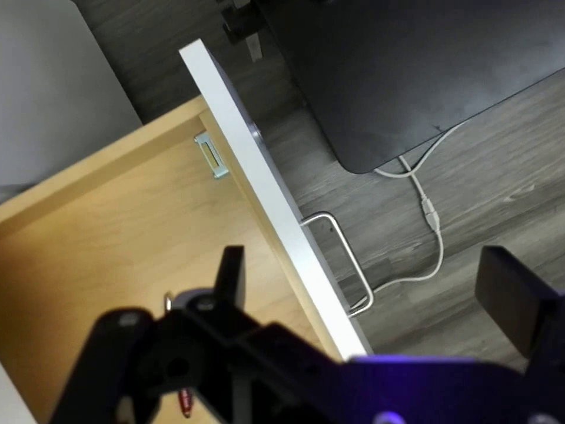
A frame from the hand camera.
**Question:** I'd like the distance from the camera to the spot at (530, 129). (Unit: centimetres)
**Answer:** 110.6 centimetres

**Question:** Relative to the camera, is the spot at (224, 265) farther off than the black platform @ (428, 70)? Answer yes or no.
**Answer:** No

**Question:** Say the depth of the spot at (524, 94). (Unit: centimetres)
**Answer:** 109.5 centimetres

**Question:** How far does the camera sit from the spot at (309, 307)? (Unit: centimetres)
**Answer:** 35.0 centimetres

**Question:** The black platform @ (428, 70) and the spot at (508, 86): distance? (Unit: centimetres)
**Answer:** 7.2 centimetres

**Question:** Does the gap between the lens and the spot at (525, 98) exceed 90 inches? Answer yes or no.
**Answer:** No

